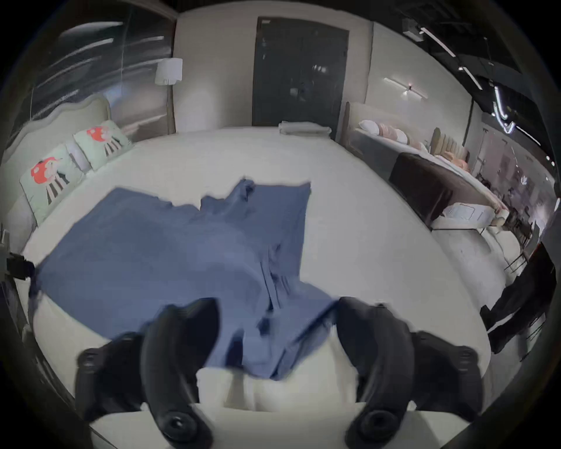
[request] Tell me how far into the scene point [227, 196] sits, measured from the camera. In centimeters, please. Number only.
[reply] 31.0
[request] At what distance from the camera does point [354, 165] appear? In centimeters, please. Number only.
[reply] 54.4
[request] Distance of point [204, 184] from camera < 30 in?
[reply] Yes
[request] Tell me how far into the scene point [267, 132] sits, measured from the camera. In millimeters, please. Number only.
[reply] 906
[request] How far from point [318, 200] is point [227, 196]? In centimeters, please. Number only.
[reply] 18.3
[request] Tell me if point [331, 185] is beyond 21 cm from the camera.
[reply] Yes
